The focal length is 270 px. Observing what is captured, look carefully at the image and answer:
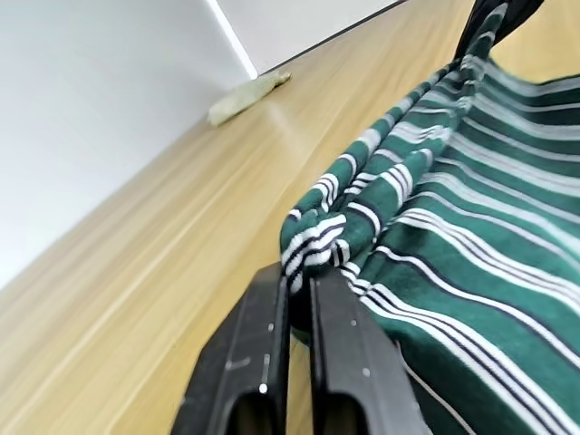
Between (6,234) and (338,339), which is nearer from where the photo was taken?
(338,339)

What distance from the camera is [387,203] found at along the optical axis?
108 millimetres

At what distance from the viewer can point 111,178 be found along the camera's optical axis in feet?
2.076

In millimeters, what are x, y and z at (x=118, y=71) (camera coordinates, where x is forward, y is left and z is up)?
(629, 402, 381)

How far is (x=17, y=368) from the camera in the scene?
27.4 cm

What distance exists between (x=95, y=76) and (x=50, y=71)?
82mm

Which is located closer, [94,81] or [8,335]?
[8,335]

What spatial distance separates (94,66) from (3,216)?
36.0cm

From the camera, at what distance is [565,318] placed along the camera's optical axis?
77 millimetres

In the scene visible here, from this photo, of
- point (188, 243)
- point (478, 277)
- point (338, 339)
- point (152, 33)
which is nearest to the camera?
point (338, 339)

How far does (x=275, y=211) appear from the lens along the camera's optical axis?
259mm

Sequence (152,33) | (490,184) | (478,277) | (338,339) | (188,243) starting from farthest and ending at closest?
(152,33), (188,243), (490,184), (478,277), (338,339)

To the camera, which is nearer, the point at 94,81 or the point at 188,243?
the point at 188,243

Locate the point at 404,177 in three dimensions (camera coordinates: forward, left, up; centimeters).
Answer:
(12.6, -5.1, 2.7)

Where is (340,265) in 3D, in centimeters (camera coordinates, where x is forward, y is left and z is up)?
(9.4, -1.6, -1.0)

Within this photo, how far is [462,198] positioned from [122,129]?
75.1cm

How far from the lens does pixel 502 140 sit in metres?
0.132

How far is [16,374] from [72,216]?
0.409 meters

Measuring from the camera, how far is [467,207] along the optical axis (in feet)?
0.354

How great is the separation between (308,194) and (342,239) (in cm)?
2.2

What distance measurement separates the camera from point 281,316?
2.39 inches

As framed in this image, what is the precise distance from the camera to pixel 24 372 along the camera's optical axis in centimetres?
26.3

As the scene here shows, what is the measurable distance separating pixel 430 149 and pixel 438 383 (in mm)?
111
